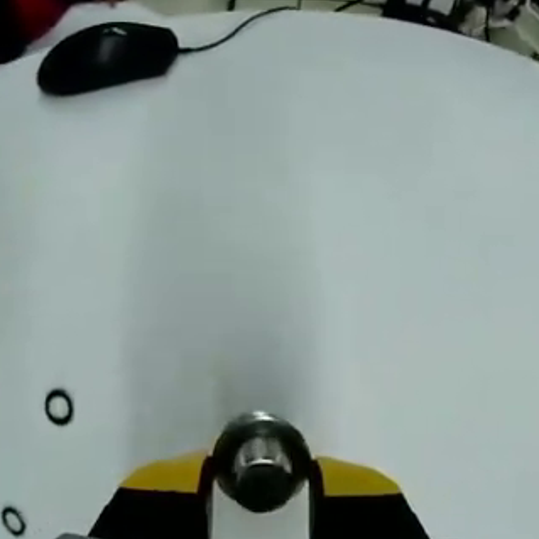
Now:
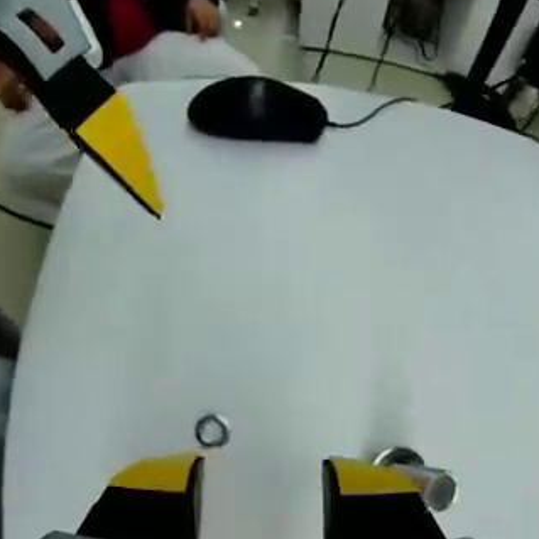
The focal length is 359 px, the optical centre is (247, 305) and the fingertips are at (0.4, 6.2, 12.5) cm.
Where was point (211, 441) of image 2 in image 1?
[63, 417]
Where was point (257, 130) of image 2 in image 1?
[105, 77]
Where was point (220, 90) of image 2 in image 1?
[67, 46]
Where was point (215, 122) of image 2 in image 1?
[61, 81]
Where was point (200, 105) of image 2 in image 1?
[46, 67]
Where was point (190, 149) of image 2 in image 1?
[41, 116]
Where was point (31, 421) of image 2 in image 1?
out of view
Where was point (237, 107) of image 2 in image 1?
[85, 59]
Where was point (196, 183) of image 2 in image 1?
[50, 150]
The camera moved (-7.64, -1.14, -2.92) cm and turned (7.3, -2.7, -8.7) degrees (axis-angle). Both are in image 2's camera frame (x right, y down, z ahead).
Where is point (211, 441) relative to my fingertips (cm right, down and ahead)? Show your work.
Same point in image 1: (63, 417)
Lens distortion: too large to triangulate
Depth ~ 18.7 cm
Right of the camera ~ -2.0 cm
Down from the camera ~ 7.5 cm
Offset = (right, down, depth) - fingertips = (-2.0, 7.5, 18.7) - (0.4, 6.2, 12.5) = (-2.4, 1.3, 6.2) cm
Between the fingers? no
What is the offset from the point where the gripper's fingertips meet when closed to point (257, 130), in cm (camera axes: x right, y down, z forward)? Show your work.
Same point in image 1: (105, 77)
Lens distortion: too large to triangulate
Depth ~ 25.2 cm
Right of the camera ~ 0.7 cm
Down from the camera ~ -13.4 cm
Offset = (right, down, depth) - fingertips = (0.7, -13.4, 25.2) - (0.4, 6.2, 12.5) = (0.3, -19.6, 12.7) cm
Between the fingers? no
